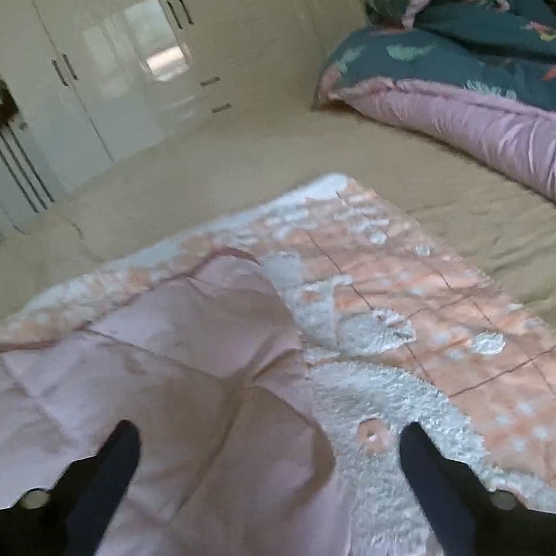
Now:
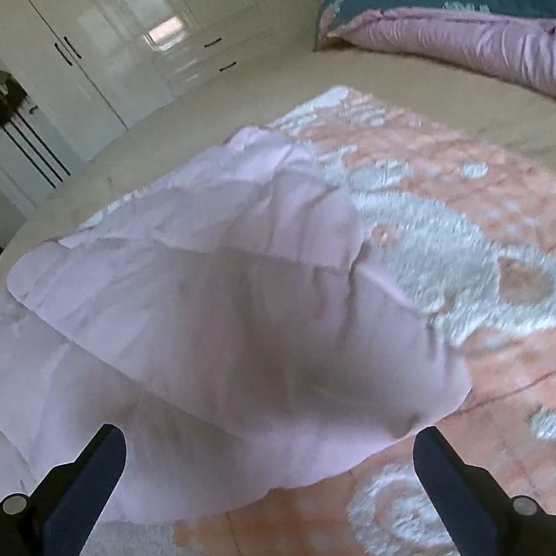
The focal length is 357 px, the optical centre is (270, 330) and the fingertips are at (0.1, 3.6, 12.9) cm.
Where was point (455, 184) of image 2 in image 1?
[464, 365]
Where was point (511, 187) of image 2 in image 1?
[527, 376]
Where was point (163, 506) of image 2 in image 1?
out of view
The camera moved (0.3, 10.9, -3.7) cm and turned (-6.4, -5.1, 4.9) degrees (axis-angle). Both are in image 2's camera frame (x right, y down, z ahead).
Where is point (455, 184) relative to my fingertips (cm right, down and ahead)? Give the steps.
Match in image 1: (464, 365)
Lens distortion: too large to triangulate
Depth by eye ≈ 24.8 cm
Right of the camera ≈ 15.3 cm
Down from the camera ≈ -12.1 cm
Offset = (right, down, depth) - fingertips = (15.3, -12.1, 24.8) - (0.1, 3.6, 12.9) = (15.2, -15.7, 11.9) cm
Between the fingers? no
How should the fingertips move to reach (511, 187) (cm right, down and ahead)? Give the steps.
Match in image 1: (527, 376)
Lens distortion: too large to triangulate
Depth by eye ≈ 21.9 cm
Right of the camera ≈ 19.1 cm
Down from the camera ≈ -11.4 cm
Offset = (right, down, depth) - fingertips = (19.1, -11.4, 21.9) - (0.1, 3.6, 12.9) = (19.0, -15.0, 9.0) cm
Between the fingers? no
